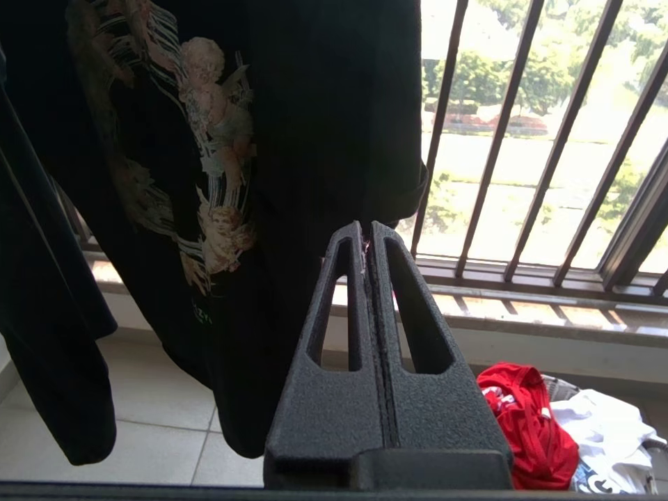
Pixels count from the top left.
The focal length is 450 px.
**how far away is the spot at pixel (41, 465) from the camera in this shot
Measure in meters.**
around 1.084 meters

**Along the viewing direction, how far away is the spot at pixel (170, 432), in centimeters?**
around 115.3 centimeters

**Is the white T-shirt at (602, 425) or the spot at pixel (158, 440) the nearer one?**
the white T-shirt at (602, 425)

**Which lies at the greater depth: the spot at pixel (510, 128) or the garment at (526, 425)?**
the spot at pixel (510, 128)

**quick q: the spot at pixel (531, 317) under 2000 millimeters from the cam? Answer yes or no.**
yes

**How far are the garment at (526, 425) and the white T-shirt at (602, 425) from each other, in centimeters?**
around 19.4 centimeters

